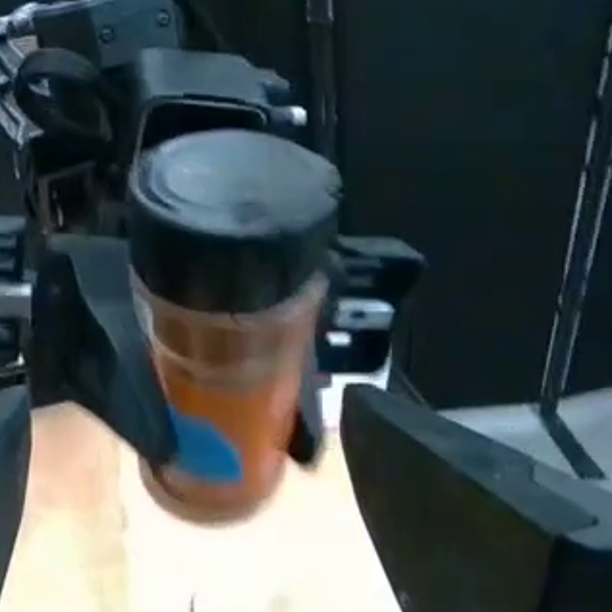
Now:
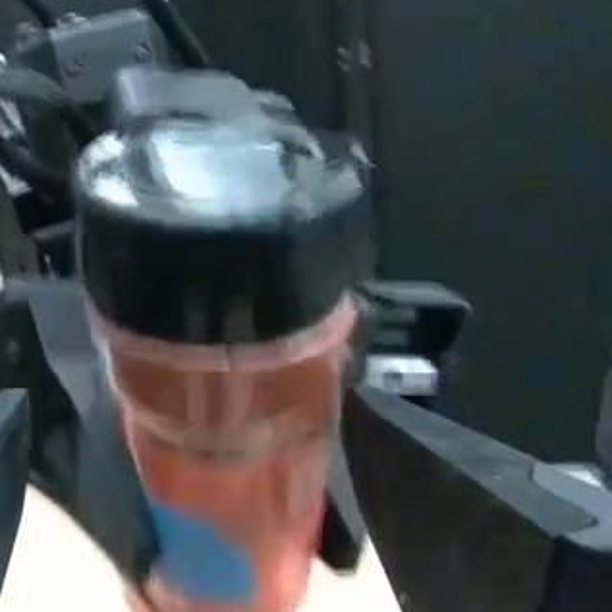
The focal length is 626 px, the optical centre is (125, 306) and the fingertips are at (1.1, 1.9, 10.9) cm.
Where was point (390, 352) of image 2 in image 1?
[357, 296]
